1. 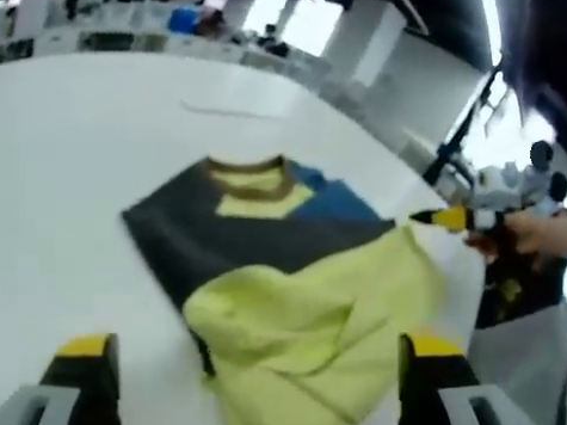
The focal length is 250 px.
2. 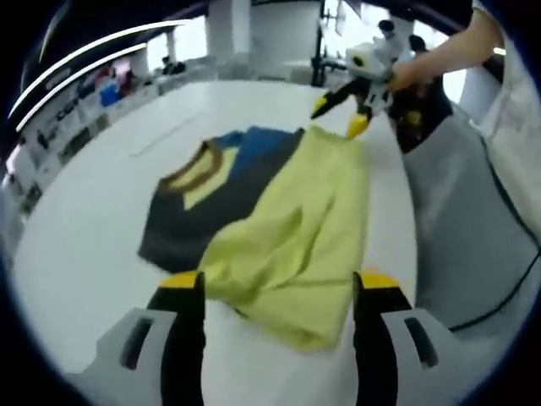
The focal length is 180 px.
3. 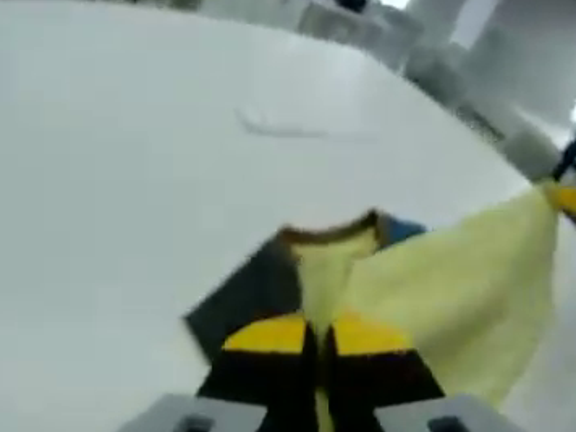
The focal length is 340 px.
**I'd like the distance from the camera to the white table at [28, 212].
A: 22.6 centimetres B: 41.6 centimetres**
A: 22.6 centimetres

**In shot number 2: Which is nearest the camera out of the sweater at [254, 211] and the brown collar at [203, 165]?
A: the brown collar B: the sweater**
B: the sweater

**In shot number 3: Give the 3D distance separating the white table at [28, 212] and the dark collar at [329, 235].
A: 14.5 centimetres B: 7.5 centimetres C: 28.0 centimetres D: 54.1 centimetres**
C: 28.0 centimetres

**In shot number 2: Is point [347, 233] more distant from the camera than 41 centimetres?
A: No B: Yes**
A: No

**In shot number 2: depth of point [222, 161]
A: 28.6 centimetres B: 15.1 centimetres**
A: 28.6 centimetres

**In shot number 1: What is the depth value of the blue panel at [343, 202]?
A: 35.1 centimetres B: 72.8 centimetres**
A: 35.1 centimetres

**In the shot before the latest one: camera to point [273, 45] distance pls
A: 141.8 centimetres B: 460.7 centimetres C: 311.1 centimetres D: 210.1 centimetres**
C: 311.1 centimetres

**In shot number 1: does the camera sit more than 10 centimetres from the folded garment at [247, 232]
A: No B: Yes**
B: Yes

